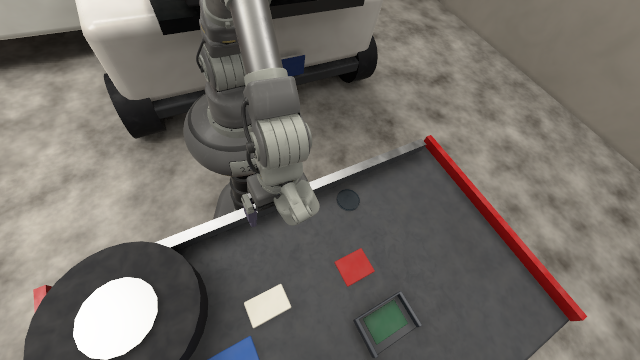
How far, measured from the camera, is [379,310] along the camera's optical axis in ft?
2.52

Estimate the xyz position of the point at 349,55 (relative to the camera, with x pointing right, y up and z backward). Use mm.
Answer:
(246, 1038, -2282)

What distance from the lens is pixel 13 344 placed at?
1.33 metres

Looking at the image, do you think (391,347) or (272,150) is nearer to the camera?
(272,150)

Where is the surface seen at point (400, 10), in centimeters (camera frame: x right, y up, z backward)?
(103.1, 217.1, -350.6)

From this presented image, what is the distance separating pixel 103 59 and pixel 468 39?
3.72 m

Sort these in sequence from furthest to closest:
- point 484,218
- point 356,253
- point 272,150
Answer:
1. point 484,218
2. point 356,253
3. point 272,150

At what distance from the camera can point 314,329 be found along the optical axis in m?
0.73

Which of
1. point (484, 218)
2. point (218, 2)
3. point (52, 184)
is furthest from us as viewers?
point (52, 184)

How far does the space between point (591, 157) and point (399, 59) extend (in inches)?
81.42

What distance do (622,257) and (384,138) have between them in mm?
2001

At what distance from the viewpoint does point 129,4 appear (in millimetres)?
1427

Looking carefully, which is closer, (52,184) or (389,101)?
(52,184)

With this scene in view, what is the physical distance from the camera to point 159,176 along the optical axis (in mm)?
1879

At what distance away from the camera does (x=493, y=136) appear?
2.56 m

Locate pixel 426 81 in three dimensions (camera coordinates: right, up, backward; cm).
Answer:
(110.3, 102.0, -283.5)

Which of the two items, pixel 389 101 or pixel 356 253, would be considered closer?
pixel 356 253

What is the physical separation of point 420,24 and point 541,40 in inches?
50.87

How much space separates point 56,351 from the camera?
562 millimetres

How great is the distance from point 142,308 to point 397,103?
250.2 cm

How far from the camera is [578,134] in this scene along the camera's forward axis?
2748 millimetres

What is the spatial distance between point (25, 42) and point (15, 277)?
2088mm

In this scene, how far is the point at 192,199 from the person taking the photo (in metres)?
1.83
